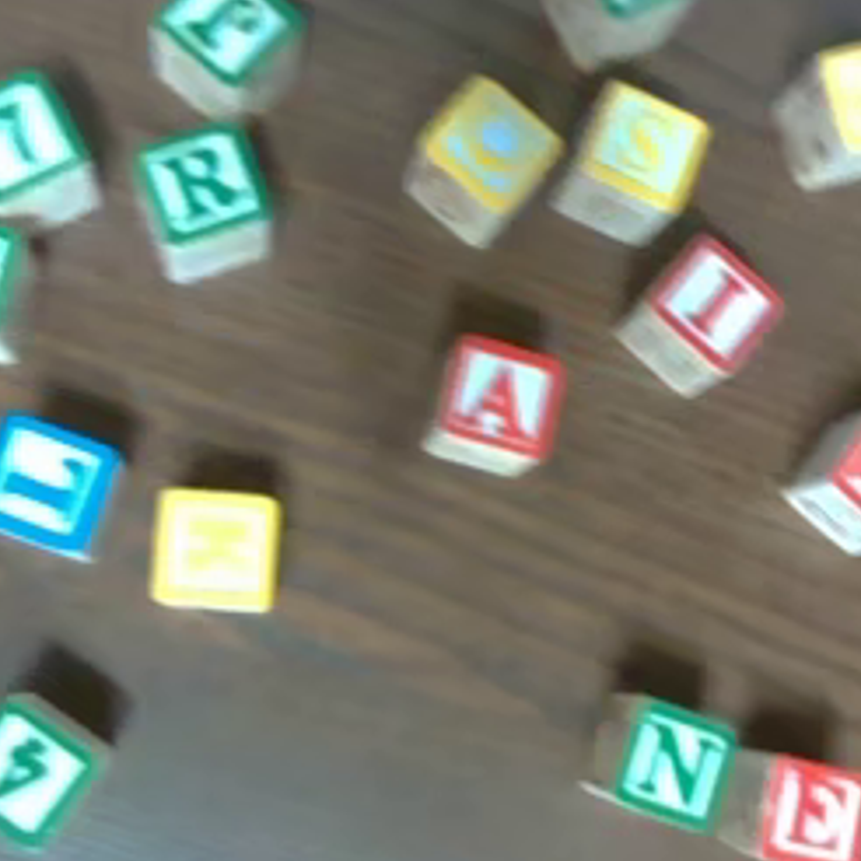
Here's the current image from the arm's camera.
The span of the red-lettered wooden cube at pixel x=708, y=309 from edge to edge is 3.3 centimetres.
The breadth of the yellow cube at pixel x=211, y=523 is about 3.1 centimetres.
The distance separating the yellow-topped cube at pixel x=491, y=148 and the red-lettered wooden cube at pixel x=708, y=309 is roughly 7.6 centimetres.
